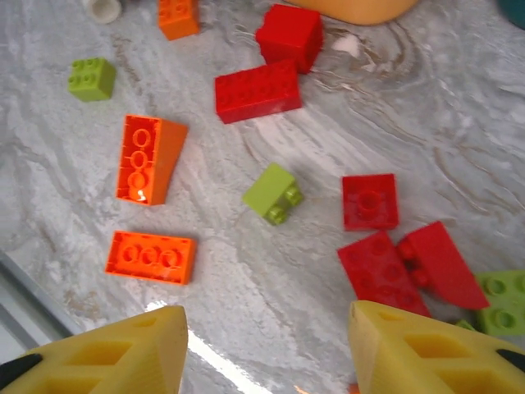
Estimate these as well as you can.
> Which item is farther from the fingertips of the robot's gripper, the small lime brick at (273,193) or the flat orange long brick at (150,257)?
The flat orange long brick
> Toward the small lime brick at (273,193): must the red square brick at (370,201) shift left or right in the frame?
Left
